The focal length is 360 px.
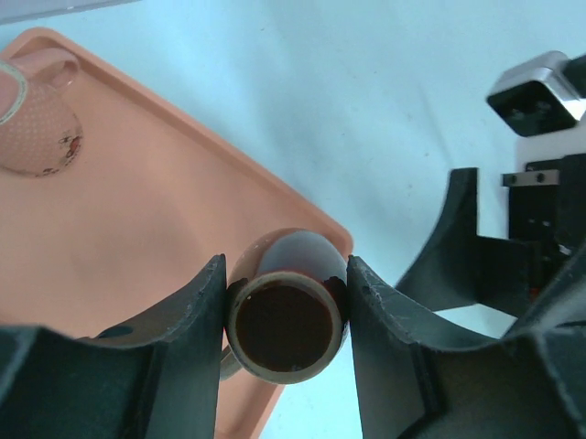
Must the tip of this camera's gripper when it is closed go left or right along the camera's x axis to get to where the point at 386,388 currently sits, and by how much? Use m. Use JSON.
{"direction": "right", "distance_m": 0.023}

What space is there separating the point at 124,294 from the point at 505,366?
1.041 feet

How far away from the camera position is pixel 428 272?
0.805ft

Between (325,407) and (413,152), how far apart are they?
29.9cm

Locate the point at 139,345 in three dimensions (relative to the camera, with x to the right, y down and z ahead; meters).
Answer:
(-0.026, 0.021, 0.060)

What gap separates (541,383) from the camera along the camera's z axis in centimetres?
3.6

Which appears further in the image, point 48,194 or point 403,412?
point 48,194

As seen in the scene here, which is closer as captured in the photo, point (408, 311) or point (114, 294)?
point (408, 311)

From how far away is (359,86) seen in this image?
0.408 meters

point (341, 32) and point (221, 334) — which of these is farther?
point (341, 32)

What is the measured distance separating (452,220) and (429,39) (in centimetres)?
30.6

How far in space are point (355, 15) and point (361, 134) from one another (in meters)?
0.145

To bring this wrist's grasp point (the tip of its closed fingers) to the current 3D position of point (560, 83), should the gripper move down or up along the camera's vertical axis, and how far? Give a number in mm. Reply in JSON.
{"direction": "up", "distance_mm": 93}

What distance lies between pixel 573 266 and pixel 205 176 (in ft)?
0.919

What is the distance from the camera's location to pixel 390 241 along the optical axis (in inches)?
15.85

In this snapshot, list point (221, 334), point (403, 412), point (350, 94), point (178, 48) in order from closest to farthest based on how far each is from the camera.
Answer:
1. point (403, 412)
2. point (221, 334)
3. point (178, 48)
4. point (350, 94)

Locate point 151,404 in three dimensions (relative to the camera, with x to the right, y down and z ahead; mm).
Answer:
(-25, 32, 62)

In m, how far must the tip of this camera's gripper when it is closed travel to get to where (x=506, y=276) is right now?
0.169

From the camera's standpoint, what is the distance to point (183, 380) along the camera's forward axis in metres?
0.076

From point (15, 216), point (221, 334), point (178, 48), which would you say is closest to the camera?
point (221, 334)

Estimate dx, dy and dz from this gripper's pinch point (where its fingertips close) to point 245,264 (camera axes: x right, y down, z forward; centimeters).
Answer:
(-1.9, 0.0, 0.1)

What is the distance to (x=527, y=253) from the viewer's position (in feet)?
0.728

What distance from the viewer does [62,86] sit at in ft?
0.948

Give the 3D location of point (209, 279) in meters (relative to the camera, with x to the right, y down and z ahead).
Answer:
(-0.028, 0.018, 0.115)

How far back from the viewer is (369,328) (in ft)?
0.328

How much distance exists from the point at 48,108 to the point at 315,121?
0.241m

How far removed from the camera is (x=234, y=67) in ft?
1.198
